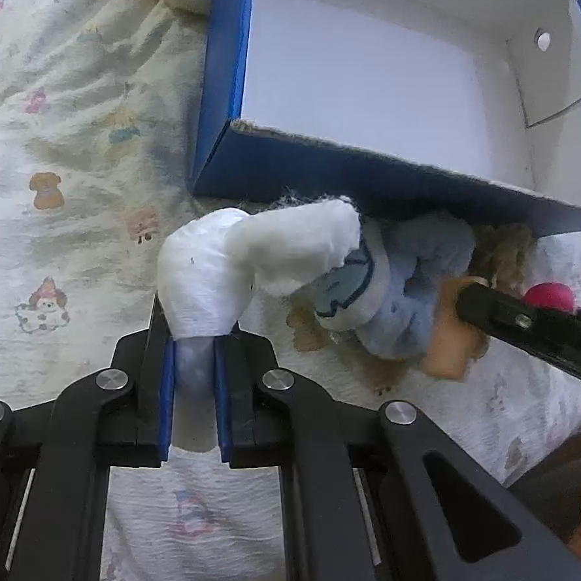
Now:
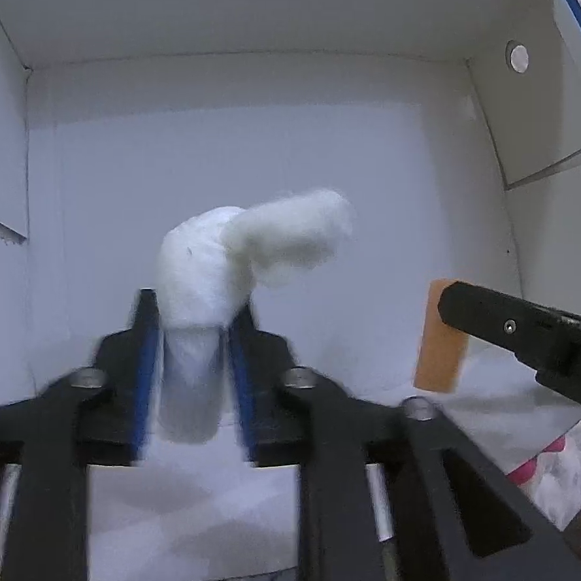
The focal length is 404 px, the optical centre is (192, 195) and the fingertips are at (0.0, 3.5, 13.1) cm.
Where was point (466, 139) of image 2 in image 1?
[501, 86]
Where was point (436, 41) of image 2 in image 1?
[488, 16]
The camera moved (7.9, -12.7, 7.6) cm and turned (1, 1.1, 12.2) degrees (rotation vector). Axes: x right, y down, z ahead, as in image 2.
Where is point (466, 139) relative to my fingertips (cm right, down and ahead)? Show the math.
Same point in image 1: (501, 86)
Lens distortion: too large to triangulate
Estimated depth ~ 23.9 cm
Right of the camera ~ 19.7 cm
Down from the camera ~ -4.0 cm
Offset = (right, down, depth) - fingertips = (19.7, -4.0, 23.9) - (0.0, 3.5, 13.1) = (19.7, -7.5, 10.8) cm
Between the fingers? no
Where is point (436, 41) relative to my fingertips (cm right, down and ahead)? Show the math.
Same point in image 1: (488, 16)
Lens distortion: too large to triangulate
Estimated depth ~ 23.3 cm
Right of the camera ~ 17.3 cm
Down from the camera ~ -10.9 cm
Offset = (right, down, depth) - fingertips = (17.3, -10.9, 23.3) - (0.0, 3.5, 13.1) = (17.3, -14.4, 10.2) cm
Between the fingers? no
